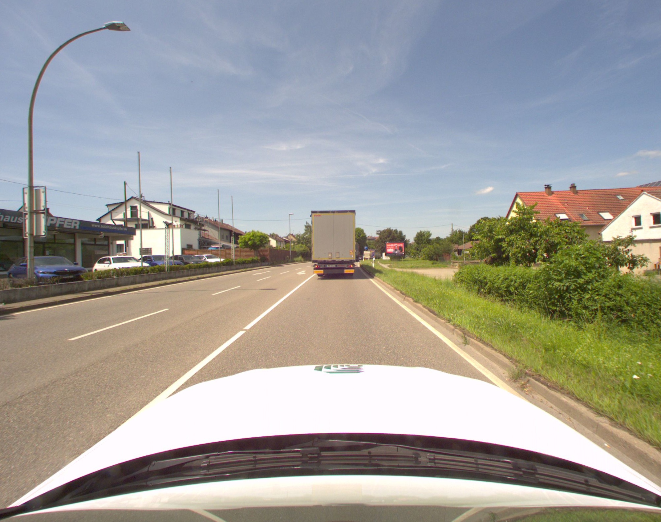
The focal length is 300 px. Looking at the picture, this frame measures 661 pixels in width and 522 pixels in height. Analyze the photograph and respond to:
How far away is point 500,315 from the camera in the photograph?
18.2ft

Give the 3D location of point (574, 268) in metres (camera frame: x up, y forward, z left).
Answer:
(-0.16, 6.91, -5.70)

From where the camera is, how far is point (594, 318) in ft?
19.2

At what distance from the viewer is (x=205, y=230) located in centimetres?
5229

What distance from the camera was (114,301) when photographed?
10445mm

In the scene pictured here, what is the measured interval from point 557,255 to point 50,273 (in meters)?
18.5

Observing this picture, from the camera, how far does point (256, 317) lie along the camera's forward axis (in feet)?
23.7

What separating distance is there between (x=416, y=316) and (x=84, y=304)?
10.3 m

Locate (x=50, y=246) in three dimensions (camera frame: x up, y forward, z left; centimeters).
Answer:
(122, 2562, 2367)

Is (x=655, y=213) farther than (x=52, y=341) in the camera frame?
Yes

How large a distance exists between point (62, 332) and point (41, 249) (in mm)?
28680

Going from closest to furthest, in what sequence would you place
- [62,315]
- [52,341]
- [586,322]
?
[52,341], [586,322], [62,315]

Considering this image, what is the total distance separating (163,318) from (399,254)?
2204 inches

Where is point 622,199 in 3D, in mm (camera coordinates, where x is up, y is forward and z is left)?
(7430, 35547, -35518)

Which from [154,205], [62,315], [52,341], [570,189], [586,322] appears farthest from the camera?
[154,205]

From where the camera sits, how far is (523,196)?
37.0m

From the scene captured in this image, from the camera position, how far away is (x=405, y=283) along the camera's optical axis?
12.1m

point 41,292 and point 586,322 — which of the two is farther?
point 41,292

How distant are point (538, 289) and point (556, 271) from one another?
65cm

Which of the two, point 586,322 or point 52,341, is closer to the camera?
point 52,341

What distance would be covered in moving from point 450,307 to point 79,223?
27688 mm

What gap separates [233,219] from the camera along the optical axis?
29847 mm

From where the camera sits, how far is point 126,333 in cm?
597
